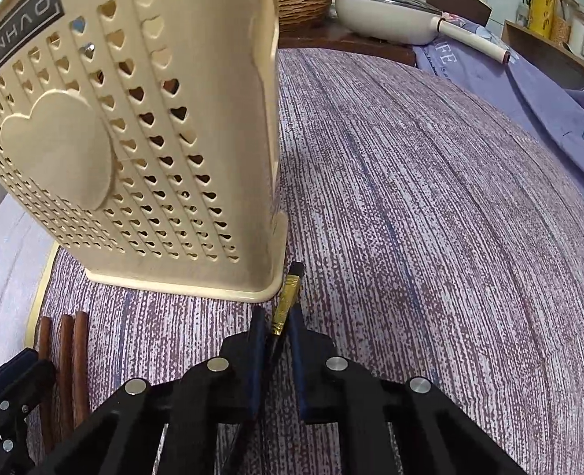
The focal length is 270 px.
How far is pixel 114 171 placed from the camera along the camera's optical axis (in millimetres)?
65

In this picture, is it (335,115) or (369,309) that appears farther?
(335,115)

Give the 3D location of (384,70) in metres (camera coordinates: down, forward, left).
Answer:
(-0.259, 0.344, -0.146)

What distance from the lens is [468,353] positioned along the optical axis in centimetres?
11.0

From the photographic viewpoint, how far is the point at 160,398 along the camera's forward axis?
0.062m

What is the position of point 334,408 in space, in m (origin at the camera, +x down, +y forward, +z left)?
(0.046, 0.063, -0.012)

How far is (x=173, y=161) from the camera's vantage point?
0.064 m

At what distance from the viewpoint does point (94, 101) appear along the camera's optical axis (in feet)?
0.147

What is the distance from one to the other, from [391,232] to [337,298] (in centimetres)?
5.6

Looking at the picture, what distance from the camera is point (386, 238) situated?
155 millimetres

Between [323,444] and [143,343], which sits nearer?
[323,444]

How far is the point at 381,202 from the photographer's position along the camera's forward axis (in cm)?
17.2

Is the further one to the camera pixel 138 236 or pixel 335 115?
pixel 335 115

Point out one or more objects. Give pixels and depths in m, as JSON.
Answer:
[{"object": "black chopstick", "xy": [274, 353], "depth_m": 0.115}]

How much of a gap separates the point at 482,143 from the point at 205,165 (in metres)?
0.290

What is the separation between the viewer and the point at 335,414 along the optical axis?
0.063m

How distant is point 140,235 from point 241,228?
44mm

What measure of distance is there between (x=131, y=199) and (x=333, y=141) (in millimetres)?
177
